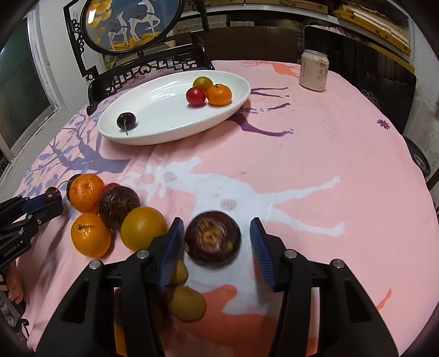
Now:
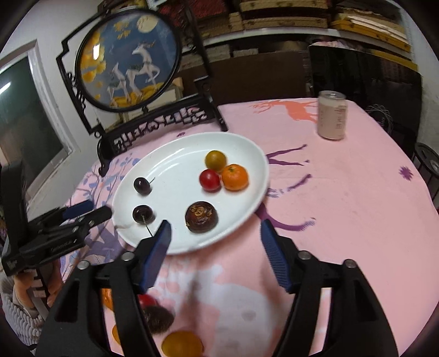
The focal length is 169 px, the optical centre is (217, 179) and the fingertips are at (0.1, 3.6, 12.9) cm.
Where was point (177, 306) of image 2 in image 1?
[150, 197]
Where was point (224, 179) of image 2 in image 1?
[209, 95]
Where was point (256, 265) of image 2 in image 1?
[235, 158]
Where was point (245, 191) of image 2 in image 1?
[227, 106]
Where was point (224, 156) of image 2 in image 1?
[211, 81]
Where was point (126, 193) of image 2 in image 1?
[115, 112]
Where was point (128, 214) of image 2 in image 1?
[113, 126]
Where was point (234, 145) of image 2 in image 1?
[221, 77]
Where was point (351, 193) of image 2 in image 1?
[328, 121]
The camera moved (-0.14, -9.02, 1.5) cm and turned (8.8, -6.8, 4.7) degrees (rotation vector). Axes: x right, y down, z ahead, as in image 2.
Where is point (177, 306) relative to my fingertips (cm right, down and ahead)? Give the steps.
In image 1: (150, 197)
Lens distortion: too large to triangulate
Depth ≈ 14.1 cm
Right of the camera ≈ -4.3 cm
Down from the camera ≈ 13.7 cm
Offset = (right, down, depth) - fingertips = (-4.3, 13.7, 14.1) - (0.1, 3.6, 12.9) = (-4.4, 10.1, 1.2) cm
Between the fingers? no
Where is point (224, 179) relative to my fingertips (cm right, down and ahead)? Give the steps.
In image 1: (209, 95)
Lens distortion: too large to triangulate
Depth ≈ 23.2 cm
Right of the camera = (x - centre x) · depth / focal length = (224 - 217) · 23.2 / 169 = 1.0 cm
Down from the camera = (y - centre y) · depth / focal length = (179 - 179) · 23.2 / 169 = 0.0 cm
Offset = (right, down, depth) - fingertips = (1.0, 0.0, 23.2) - (0.1, 3.6, 12.9) = (0.9, -3.6, 10.3) cm
Between the fingers? no
